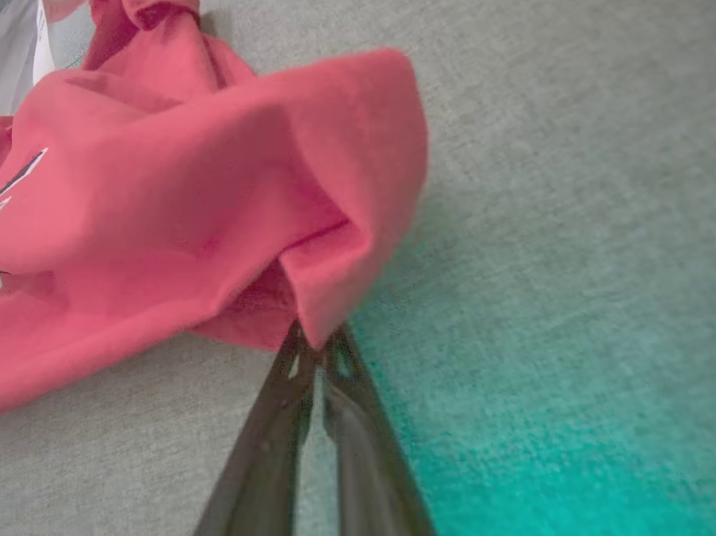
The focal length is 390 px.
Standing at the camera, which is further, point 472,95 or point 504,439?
point 472,95

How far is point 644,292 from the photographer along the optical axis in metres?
0.08

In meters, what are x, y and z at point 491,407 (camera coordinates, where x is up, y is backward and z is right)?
(-0.029, -0.083, 0.028)

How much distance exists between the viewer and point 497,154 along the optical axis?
0.11m

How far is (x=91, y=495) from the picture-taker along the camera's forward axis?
4.23 inches

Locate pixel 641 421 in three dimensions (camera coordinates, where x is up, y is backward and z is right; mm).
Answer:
(-28, -74, 52)

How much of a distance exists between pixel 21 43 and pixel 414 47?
2855 mm

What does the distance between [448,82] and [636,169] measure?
0.06 metres

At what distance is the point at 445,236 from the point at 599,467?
58 mm

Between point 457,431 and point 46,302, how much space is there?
160 millimetres

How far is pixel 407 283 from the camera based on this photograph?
10.0 centimetres

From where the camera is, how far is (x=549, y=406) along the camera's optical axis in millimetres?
80

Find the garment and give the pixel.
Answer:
(179, 218)

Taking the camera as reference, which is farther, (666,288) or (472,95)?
(472,95)

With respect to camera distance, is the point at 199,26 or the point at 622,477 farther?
the point at 199,26

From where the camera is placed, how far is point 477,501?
0.255 feet

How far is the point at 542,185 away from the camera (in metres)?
0.10

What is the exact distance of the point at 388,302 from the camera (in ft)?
0.33
